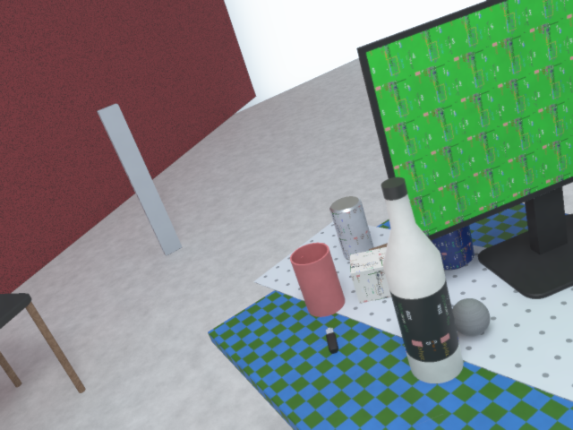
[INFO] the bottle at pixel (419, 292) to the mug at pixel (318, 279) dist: 10.7in
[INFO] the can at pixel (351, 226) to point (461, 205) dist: 10.6in
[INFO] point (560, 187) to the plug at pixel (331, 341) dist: 18.0in
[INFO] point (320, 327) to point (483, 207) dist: 13.6in
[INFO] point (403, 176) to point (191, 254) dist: 86.7in
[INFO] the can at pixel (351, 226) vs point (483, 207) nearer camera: point (483, 207)
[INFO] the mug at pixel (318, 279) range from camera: 36.4in
